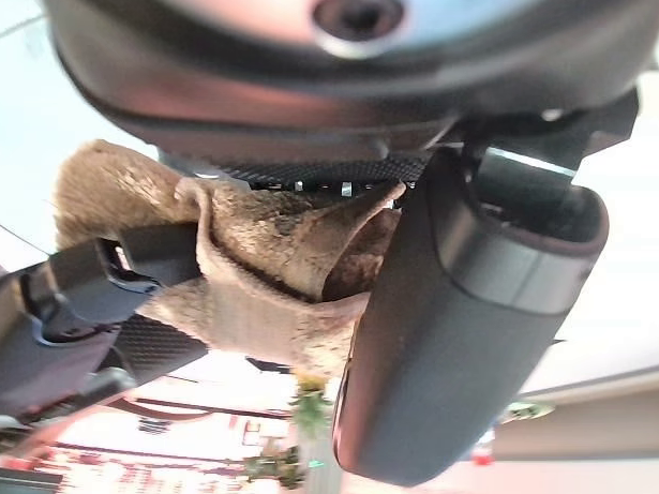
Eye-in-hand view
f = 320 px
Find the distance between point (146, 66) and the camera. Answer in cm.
4.9 cm
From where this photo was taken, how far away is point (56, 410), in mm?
187 mm
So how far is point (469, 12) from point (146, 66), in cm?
4.4 cm
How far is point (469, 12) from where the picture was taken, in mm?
40 mm
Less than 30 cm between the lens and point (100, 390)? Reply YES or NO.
YES
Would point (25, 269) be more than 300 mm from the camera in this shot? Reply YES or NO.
NO
